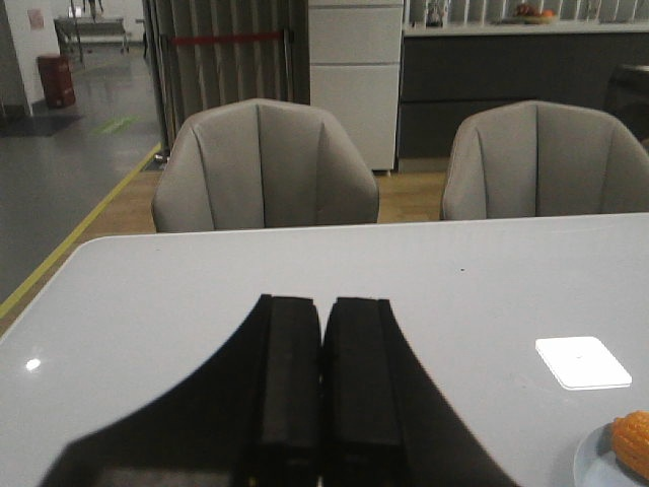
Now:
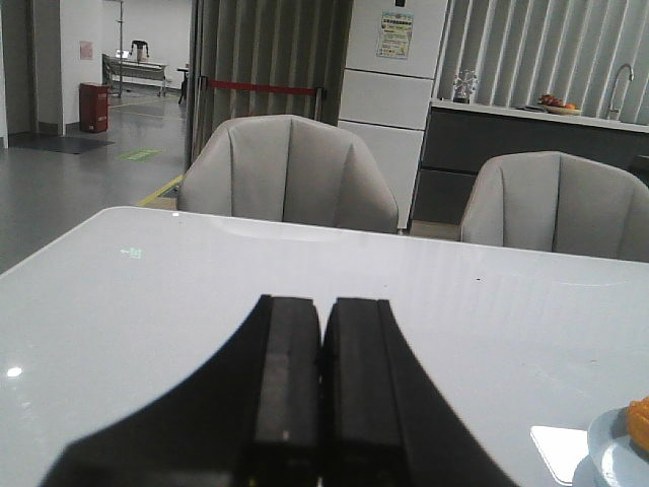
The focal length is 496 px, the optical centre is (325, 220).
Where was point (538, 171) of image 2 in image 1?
[516, 126]
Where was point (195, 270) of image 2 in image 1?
[179, 314]
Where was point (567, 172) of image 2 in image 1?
[545, 123]
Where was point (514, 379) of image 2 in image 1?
[502, 400]
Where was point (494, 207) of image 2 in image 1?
[474, 172]
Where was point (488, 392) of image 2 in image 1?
[477, 421]
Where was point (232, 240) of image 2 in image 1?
[213, 265]
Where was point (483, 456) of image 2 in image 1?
on the gripper
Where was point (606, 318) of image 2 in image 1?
[590, 297]
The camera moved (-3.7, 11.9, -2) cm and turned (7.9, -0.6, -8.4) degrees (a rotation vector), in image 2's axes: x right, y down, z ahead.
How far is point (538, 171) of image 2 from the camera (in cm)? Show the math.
In image 1: (516, 126)
Lens distortion: small
Corrected for the turn = (516, 126) rotated by (-7.9, 0.6, 8.4) degrees = (526, 224)
Shift in y = 224 − 171 = 53 px
Pixels from centre = 224 − 220 = 4 px
Depth = (focal length × move down − pixels from centre × move ahead) / shift = (496 × 11.9 − 4 × (-2)) / 53 = (5902.4 − (-8)) / 53 = 5910.4 / 53 = 111.5 cm
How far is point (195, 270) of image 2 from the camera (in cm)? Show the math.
In image 1: (179, 314)
Lens distortion: small
Corrected for the turn = (179, 314) rotated by (-7.9, 0.6, 8.4) degrees = (162, 363)
Shift in y = 363 − 270 = 93 px
Pixels from centre = 363 − 220 = 143 px
Depth = (focal length × move down − pixels from centre × move ahead) / shift = (496 × 11.9 − 143 × (-2)) / 93 = (5902.4 − (-286)) / 93 = 6188.4 / 93 = 66.5 cm
